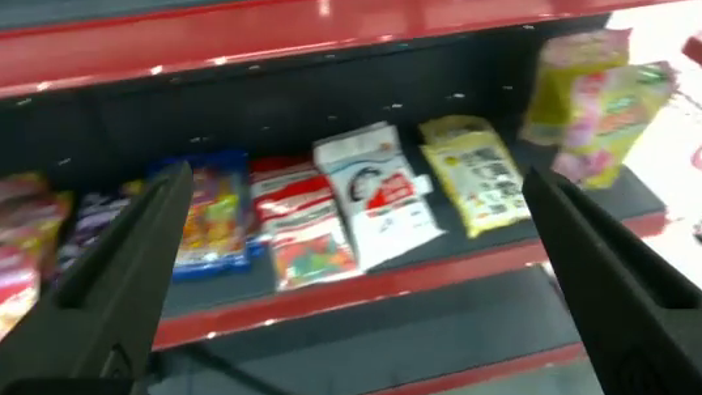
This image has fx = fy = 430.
Camera distance of the point at (566, 152), in mm? A rough figure will do. Just the number.
Answer: 695
Estimate the extra distance from the camera to the point at (517, 390) compared with the point at (68, 242). Answer in mm. A rough figure will do. Just the number.
Answer: 352
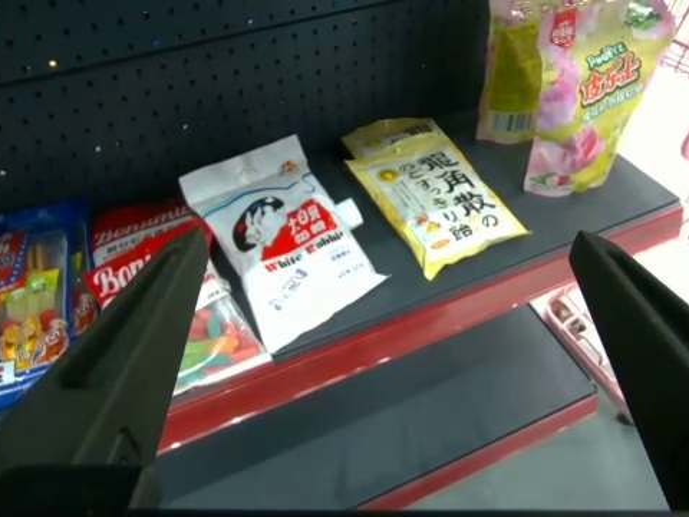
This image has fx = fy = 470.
Camera distance of the point at (144, 108), in mm? A rough figure will do. Just the number.
Answer: 519
Estimate the extra distance from the camera to the point at (546, 422) compared with the point at (373, 230). Answer in mm. A rough figure will do. Just the number.
Answer: 260
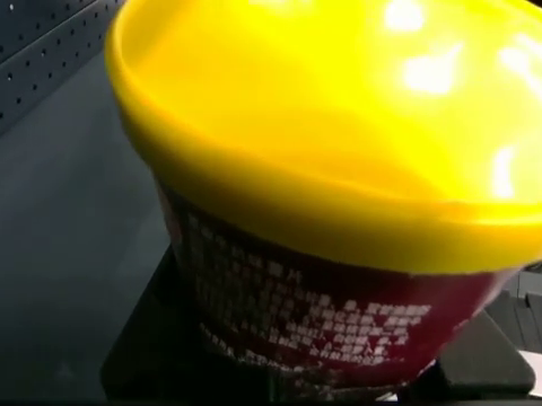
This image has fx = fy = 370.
Camera distance of the point at (64, 388), in mm? A rough figure will do. Just the number.
Answer: 187
Estimate the extra distance from the camera to the point at (23, 112) compared with the point at (111, 301). Answer in mm. A rough figure will do. Just the number.
Answer: 128
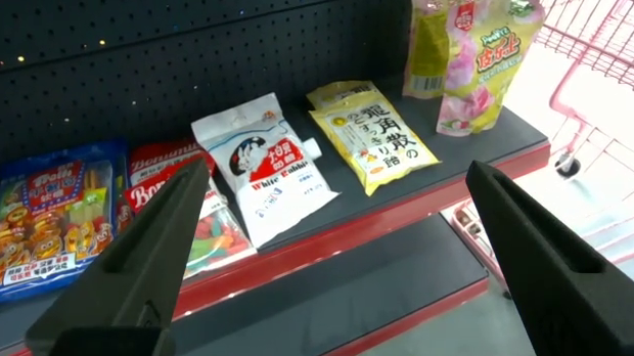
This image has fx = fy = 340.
Camera distance of the point at (21, 315), in mm? A rough figure will do. Just the number.
Answer: 372
